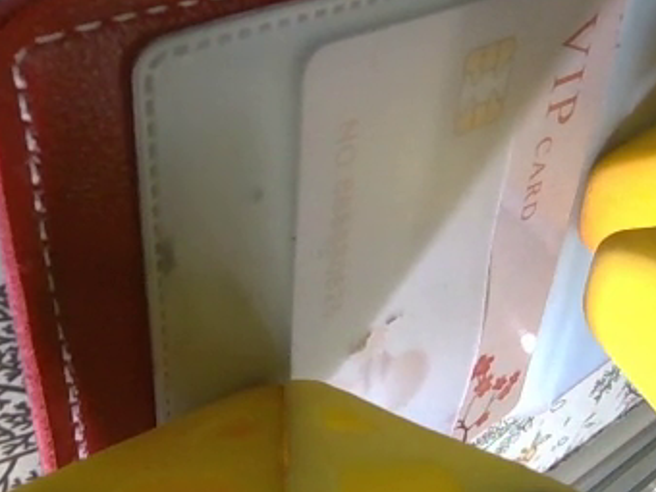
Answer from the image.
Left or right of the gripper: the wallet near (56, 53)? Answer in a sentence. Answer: The answer is left.
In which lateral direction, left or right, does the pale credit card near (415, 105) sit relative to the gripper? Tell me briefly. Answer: Right for the pale credit card near (415, 105).
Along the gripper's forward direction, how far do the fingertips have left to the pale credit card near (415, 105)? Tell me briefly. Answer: The pale credit card near (415, 105): 0.008m.
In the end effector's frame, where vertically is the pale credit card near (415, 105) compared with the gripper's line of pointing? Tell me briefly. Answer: 0.039m up.
